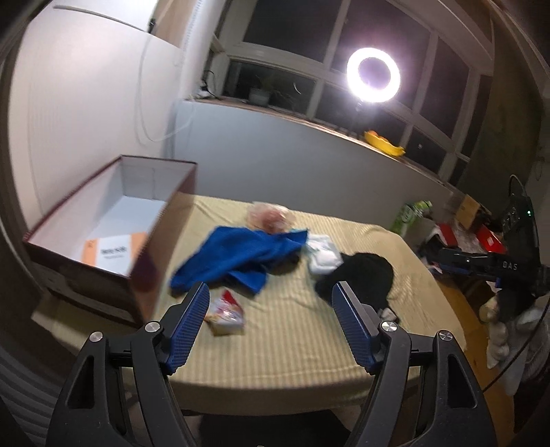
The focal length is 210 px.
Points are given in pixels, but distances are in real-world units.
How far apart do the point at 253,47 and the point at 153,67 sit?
1.024 m

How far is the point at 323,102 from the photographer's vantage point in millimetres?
1276

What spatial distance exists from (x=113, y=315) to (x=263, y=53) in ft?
4.977

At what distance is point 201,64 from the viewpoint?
27.14 inches

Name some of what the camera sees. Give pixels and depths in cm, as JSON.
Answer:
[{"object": "desk", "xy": [292, 347], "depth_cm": 23.7}, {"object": "open box", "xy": [103, 224], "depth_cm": 31.3}]

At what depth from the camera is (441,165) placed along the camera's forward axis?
1.591 m

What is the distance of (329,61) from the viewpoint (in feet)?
3.563

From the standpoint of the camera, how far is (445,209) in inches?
38.27

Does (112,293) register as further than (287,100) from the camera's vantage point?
No

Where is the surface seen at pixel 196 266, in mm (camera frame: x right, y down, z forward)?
(-108, 53, 288)

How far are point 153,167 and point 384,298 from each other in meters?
0.495

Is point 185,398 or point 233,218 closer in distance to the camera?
point 185,398

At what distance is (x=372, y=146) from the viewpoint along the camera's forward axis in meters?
0.822

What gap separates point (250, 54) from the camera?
1.029 metres

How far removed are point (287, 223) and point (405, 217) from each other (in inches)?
32.96

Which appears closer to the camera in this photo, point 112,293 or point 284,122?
point 112,293

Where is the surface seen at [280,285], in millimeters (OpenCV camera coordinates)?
(13, 87, 320)

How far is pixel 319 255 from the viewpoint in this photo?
1.200 ft
